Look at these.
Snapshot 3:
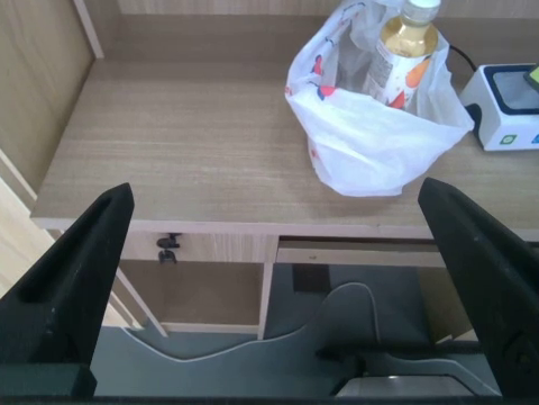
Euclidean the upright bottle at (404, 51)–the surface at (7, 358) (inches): 19.7
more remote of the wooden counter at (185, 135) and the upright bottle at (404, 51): wooden counter
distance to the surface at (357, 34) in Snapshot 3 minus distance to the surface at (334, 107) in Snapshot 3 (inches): 7.6
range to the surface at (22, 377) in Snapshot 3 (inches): 2.4
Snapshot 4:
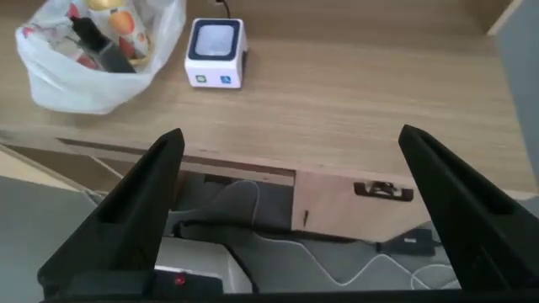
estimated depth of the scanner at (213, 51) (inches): 18.7
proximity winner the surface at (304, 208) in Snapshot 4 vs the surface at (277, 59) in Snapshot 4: surface at (277, 59) in Snapshot 4
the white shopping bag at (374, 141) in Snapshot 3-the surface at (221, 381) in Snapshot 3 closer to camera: white shopping bag at (374, 141) in Snapshot 3
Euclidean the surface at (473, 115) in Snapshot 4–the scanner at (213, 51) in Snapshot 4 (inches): 17.9
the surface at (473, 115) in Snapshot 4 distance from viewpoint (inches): 18.4
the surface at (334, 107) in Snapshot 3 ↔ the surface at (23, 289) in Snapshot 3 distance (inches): 15.5
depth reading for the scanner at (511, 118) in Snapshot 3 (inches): 20.5
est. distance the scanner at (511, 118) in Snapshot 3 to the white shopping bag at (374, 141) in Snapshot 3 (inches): 8.6
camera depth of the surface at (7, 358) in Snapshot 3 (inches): 2.6
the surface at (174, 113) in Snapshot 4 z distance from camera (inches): 19.3
